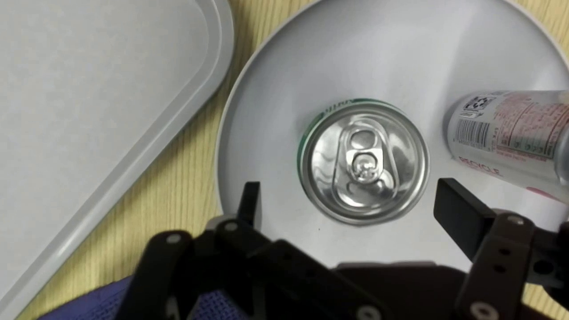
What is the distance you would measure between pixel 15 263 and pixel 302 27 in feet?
0.932

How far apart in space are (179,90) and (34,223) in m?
0.154

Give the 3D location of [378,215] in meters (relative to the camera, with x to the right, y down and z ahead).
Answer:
(0.039, 0.026, 0.141)

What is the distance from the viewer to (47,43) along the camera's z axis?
224mm

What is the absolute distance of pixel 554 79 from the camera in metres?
0.226

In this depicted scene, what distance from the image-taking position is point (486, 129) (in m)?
0.192

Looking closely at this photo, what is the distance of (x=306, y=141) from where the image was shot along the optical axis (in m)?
0.139

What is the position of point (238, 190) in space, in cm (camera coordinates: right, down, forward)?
(-3.6, 2.6, 24.1)

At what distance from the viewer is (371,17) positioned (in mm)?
222

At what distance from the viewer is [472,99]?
22.1 centimetres

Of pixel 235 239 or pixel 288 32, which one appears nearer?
pixel 235 239

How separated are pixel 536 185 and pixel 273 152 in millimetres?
158

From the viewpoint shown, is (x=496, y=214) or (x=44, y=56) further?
(x=44, y=56)

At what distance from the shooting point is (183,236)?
0.108m

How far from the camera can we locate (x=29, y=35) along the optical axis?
8.79 inches

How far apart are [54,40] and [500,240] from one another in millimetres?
278

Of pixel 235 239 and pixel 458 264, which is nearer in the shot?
pixel 235 239

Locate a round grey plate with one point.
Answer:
(262,146)
